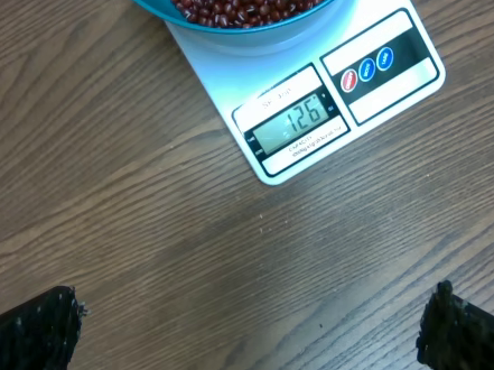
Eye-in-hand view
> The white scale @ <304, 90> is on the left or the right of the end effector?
The white scale @ <304, 90> is positioned to the gripper's right.
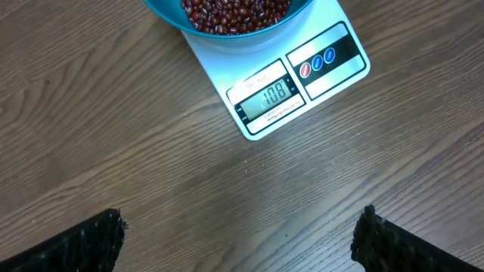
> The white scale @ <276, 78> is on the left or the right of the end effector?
The white scale @ <276, 78> is positioned to the gripper's right.
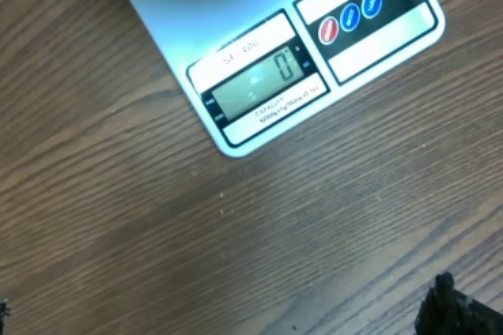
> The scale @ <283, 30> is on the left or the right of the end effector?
The scale @ <283, 30> is positioned to the gripper's right.
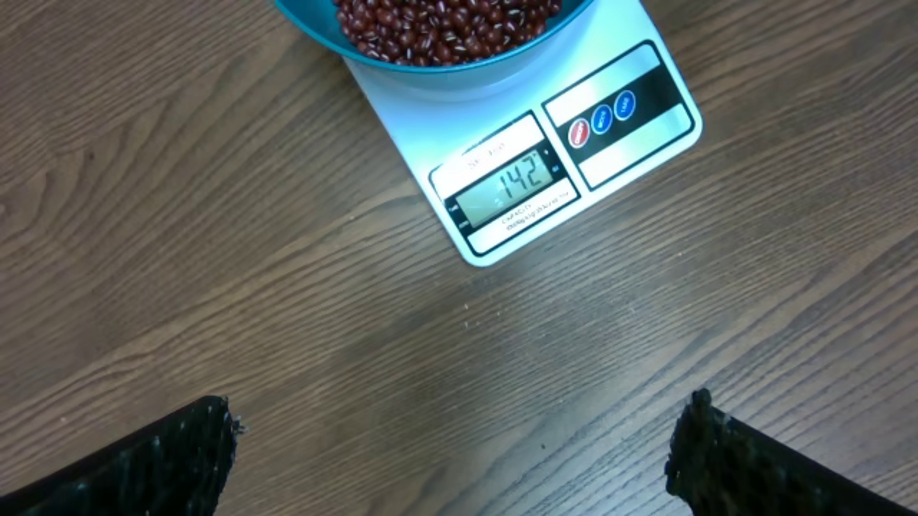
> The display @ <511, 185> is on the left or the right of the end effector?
The display @ <511, 185> is positioned to the gripper's right.
